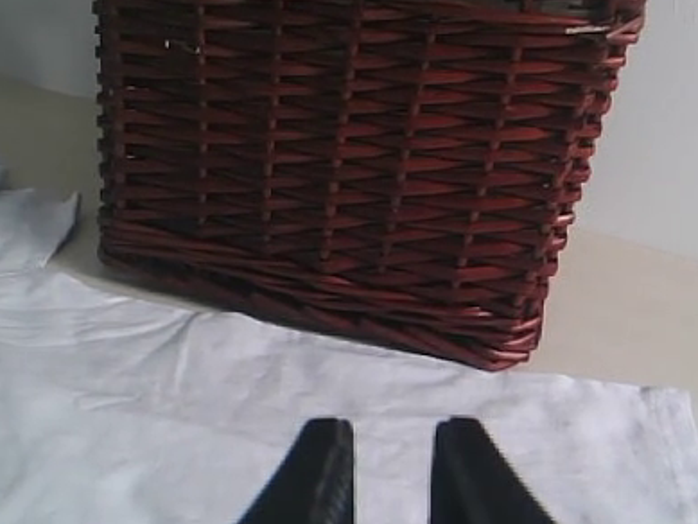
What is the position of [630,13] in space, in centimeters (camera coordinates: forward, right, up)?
(40.8, 13.2, 11.7)

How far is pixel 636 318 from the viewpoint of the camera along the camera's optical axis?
574 mm

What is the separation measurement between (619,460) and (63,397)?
27.9cm

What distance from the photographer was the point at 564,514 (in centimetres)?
40.8

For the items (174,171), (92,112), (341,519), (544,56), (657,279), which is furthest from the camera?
(92,112)

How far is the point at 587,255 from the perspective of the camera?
64.9cm

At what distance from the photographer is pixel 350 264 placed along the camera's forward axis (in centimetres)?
50.3

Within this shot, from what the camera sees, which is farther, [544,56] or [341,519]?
[544,56]

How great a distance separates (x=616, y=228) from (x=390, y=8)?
33.3cm

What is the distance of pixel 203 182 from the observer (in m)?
0.504

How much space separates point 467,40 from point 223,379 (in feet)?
0.705

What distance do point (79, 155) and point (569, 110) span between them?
41.9 centimetres

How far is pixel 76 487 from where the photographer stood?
1.298 ft

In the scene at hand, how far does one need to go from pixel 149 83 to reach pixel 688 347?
359mm

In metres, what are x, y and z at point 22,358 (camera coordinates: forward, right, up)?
(0.471, -0.169, -0.049)

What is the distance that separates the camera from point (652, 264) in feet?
2.122

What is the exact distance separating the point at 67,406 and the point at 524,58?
0.911 feet

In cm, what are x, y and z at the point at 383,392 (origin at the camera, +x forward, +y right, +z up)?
(47.7, 1.8, -7.0)

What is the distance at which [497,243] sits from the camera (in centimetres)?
47.5

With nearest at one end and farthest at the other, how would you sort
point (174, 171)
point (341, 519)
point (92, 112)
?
point (341, 519) < point (174, 171) < point (92, 112)

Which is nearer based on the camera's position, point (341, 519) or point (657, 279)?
point (341, 519)

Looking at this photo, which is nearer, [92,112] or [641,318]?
[641,318]

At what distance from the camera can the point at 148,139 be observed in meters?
0.501
